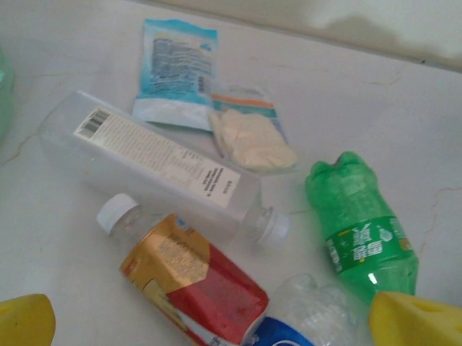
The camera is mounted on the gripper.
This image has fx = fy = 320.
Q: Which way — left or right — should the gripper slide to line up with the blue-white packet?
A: left
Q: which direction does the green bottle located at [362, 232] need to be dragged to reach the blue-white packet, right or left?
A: left
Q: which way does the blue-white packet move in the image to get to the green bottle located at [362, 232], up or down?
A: down
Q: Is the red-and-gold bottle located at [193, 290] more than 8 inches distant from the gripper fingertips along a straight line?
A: nope
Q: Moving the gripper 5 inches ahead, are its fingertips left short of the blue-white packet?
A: yep
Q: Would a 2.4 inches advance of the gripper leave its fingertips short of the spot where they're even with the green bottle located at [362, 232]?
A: yep
